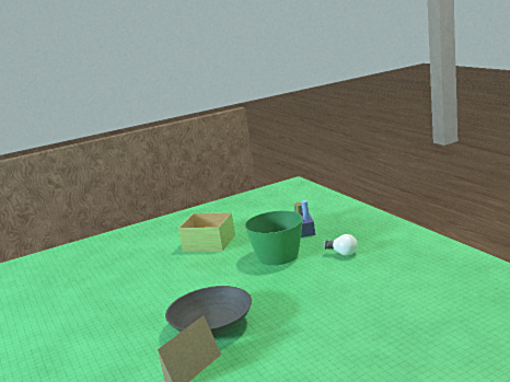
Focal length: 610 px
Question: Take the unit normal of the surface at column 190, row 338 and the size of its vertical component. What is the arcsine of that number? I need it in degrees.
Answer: 19

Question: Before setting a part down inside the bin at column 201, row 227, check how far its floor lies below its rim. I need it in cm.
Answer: 4.7

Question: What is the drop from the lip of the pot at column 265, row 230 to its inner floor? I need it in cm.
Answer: 6.0

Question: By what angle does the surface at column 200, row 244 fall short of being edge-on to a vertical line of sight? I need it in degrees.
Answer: 0

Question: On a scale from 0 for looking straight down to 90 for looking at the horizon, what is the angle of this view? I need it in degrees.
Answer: 71

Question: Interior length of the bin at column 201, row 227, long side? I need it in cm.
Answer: 7.8

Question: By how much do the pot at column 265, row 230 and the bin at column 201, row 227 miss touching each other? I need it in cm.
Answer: 6.6

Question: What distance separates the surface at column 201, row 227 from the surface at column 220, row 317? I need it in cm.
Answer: 34.2

